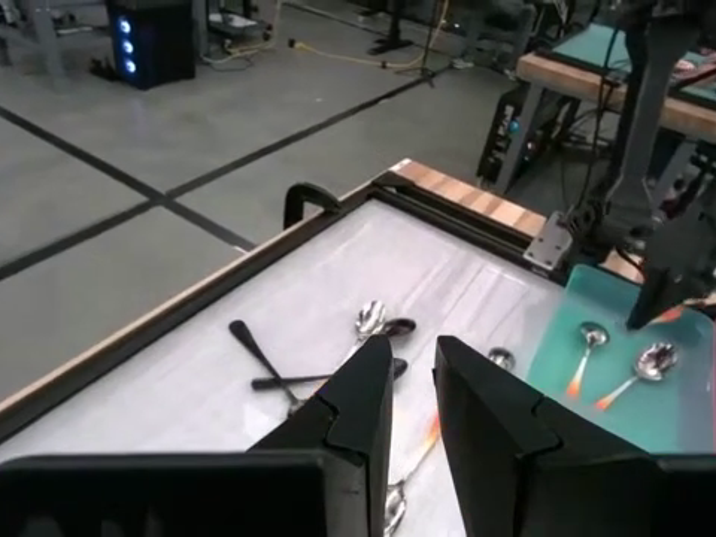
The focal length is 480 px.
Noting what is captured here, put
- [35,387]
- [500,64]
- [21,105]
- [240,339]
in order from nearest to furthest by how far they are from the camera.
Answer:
[35,387] → [240,339] → [21,105] → [500,64]

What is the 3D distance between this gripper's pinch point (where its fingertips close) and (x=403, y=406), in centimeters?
43.5

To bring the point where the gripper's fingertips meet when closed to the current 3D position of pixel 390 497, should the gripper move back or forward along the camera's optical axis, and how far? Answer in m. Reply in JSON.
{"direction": "forward", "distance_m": 0.330}

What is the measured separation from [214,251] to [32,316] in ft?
2.197

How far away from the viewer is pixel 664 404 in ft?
1.849

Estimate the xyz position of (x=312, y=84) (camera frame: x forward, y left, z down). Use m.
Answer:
(3.633, 0.338, -1.379)

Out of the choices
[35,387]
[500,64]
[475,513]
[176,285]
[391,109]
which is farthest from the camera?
[500,64]

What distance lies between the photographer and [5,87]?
2.941 m

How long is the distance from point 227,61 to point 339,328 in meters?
3.678

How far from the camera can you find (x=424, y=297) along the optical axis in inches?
26.27

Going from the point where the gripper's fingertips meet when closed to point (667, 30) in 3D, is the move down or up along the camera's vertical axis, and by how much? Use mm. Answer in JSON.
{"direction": "up", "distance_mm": 308}

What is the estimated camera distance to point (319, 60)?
4.074m

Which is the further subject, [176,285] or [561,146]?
[561,146]

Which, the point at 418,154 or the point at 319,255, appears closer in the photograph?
the point at 319,255

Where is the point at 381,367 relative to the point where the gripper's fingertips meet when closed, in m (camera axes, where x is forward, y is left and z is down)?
(-0.022, 0.008, -0.002)

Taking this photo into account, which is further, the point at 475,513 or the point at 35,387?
the point at 35,387

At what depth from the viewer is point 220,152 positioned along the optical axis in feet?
8.714

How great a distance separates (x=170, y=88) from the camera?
3.228 meters

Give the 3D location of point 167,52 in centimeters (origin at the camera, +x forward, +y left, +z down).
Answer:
(318.2, 124.2, -140.9)

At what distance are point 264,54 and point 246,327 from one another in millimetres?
3918

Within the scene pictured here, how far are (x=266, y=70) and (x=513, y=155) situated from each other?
7.765ft

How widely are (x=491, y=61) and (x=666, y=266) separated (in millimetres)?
4434

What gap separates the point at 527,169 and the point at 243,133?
1636 mm

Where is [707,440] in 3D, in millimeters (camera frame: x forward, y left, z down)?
(467, -349, 172)

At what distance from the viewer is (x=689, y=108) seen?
1624 millimetres

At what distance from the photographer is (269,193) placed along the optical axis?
2413 mm

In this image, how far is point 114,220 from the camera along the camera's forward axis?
209.0cm
